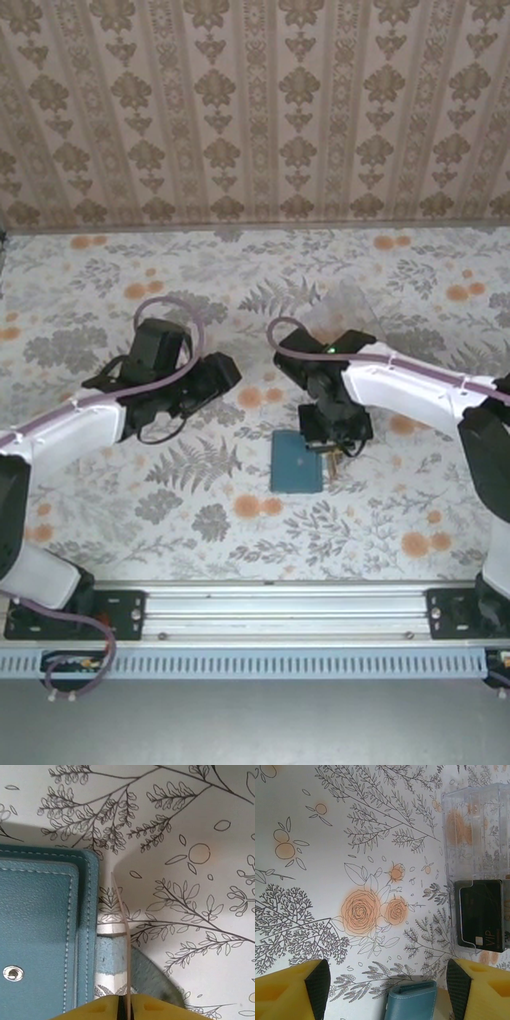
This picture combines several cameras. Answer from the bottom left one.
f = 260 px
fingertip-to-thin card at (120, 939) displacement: Left by 0.2 centimetres, up by 0.4 centimetres, forward by 3.8 centimetres.
